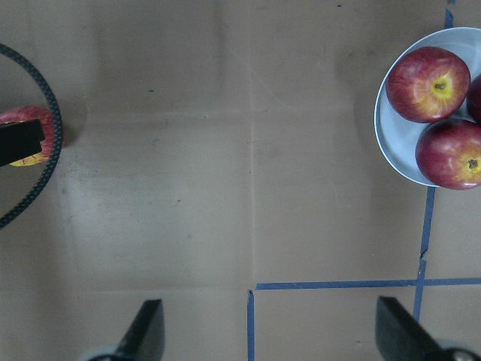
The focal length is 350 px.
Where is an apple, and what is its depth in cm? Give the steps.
Pixel: (430, 79)
Opposite edges: (401, 58), (455, 111)
Span in the image = sqrt((455 - 401)**2 + (111 - 58)**2) = 76 px
Actual span ~ 7.8 cm
Distance from the camera = focal length * actual span / span in the image = 350 * 7.8 / 76 = 35.9 cm
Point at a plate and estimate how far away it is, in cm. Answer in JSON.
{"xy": [398, 134], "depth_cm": 43.1}
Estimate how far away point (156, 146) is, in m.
0.439
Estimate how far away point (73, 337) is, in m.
0.507
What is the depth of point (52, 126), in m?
0.398
